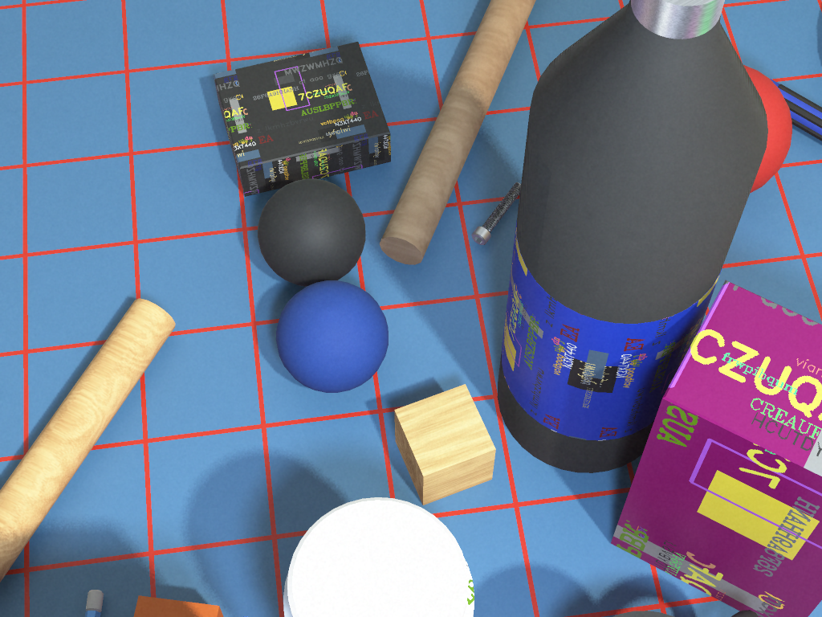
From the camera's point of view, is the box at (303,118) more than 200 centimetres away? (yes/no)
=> no
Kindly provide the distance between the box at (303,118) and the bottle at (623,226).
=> 31.0 centimetres
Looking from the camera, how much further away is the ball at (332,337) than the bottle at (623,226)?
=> 17.3 centimetres
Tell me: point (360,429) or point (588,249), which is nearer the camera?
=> point (588,249)
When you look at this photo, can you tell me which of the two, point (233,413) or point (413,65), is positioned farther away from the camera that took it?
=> point (413,65)
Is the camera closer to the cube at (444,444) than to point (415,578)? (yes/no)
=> no
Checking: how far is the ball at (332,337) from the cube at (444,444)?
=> 7.5 centimetres
